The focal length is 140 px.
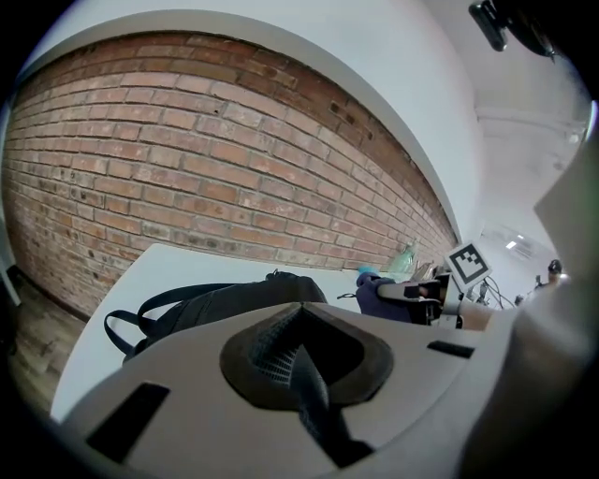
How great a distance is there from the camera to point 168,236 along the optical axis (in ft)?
1.203

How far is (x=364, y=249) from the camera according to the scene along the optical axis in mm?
720

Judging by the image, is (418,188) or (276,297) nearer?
(276,297)

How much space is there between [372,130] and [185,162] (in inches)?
27.52

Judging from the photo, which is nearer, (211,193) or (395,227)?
(211,193)

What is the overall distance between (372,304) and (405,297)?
0.064 m

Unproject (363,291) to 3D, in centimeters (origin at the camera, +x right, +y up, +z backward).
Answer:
(12.6, -10.9, -25.1)

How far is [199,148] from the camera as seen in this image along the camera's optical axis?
1.041ft

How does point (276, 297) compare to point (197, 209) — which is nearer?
point (276, 297)

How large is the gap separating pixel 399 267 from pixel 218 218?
3.584 ft

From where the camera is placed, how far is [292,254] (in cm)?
56.4

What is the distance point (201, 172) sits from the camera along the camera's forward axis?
0.346 meters

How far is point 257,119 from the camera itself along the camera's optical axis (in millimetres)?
342

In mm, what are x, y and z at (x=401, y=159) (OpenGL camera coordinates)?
(527, 394, -584)

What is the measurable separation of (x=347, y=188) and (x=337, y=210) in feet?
0.332

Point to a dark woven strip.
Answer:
(314, 394)

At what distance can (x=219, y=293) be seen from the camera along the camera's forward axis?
0.751ft

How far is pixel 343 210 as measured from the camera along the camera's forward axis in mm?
573
